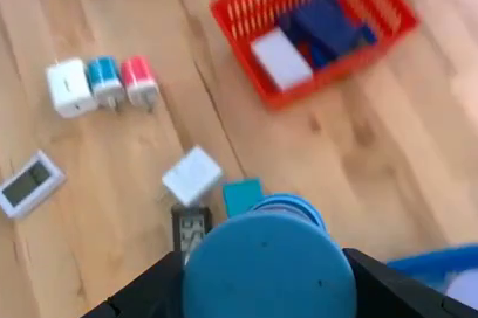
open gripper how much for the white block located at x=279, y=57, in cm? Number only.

3.4

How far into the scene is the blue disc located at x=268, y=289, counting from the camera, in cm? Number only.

9.2

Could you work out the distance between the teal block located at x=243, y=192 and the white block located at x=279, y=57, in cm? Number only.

13.7

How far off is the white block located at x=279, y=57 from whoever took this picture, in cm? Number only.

36.5

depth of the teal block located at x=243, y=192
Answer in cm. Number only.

34.4

